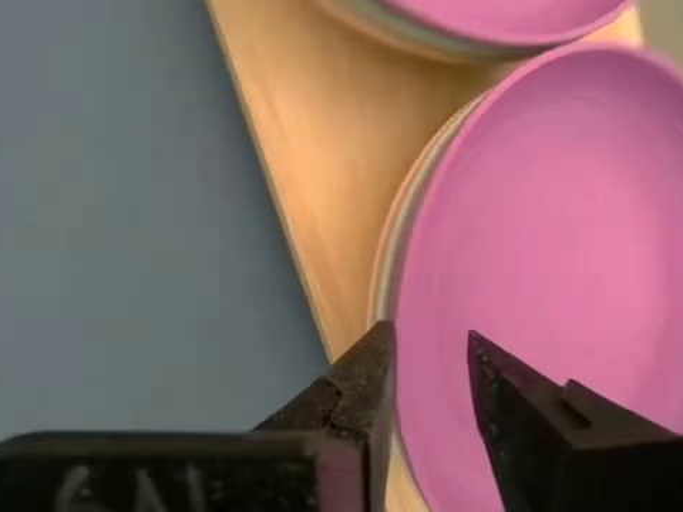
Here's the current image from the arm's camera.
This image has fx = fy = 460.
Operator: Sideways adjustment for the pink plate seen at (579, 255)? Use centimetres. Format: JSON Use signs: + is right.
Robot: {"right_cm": 8.2}
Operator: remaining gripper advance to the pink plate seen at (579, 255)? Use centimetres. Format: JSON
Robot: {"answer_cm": 10.5}
